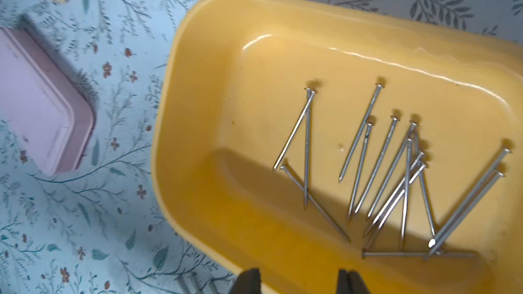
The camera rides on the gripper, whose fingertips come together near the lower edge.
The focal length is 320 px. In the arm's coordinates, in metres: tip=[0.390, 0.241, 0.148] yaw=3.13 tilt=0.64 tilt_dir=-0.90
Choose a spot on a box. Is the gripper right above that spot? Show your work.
Box: at (190, 103)
Where the gripper would land: (391, 187)
Gap right in the image ≈ -0.147 m
Gap up in the image ≈ 0.054 m
Image right, in the arm's axes = (cos(yaw), sin(yaw)) = (cos(3.13), sin(3.13)) = (-1.000, 0.012)
Image up, in the arm's axes = (-sin(yaw), cos(yaw)) = (-0.012, -1.000)
Move = gap right × image right + gap up × image up = -0.147 × (-1.000, 0.012) + 0.054 × (-0.012, -1.000) = (0.146, -0.056) m
Target = tip + move = (0.390, 0.241) + (0.146, -0.056) = (0.536, 0.185) m
Length of the move = √(0.146² + (-0.056)²) = 0.156 m
Lined up (within 0.02 m)? 0.156 ≥ 0.02, so no
